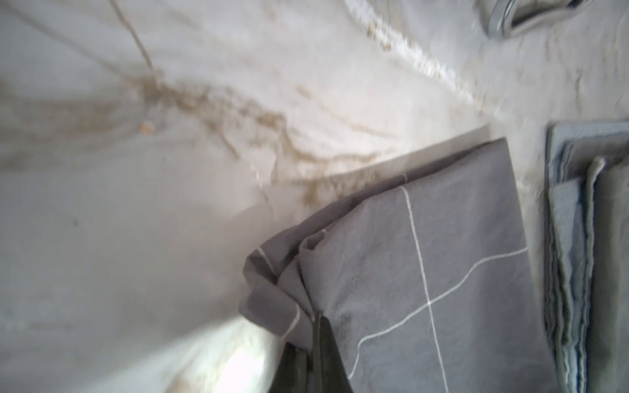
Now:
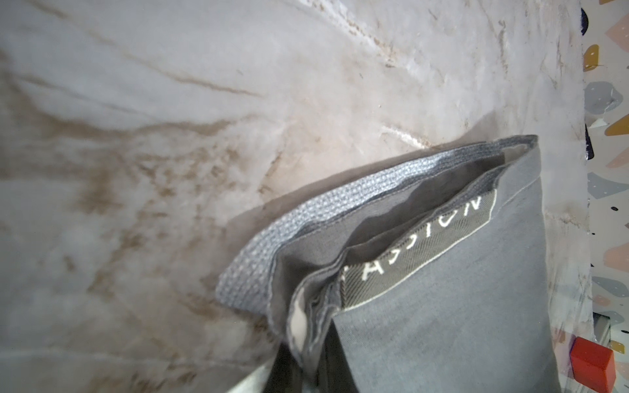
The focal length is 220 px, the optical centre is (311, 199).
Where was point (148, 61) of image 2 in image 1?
[343, 117]
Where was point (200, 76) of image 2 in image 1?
[366, 126]
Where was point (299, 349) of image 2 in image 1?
moved
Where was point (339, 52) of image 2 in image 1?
[448, 105]
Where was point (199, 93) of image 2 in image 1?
[364, 136]
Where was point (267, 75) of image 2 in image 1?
[401, 123]
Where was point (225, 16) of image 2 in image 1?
[383, 88]
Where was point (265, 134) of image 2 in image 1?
[396, 162]
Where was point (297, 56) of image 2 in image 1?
[421, 110]
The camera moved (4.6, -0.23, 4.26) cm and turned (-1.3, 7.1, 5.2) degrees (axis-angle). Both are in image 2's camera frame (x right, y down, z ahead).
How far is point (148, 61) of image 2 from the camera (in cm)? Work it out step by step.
Match in image 1: (343, 117)
Lens distortion: small, but non-square pixels can throw off triangulation
Estimated depth: about 6.4 cm
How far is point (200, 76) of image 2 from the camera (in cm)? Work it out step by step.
Match in image 1: (366, 126)
Lens distortion: small, but non-square pixels can throw off triangulation
Estimated depth: about 7.0 cm
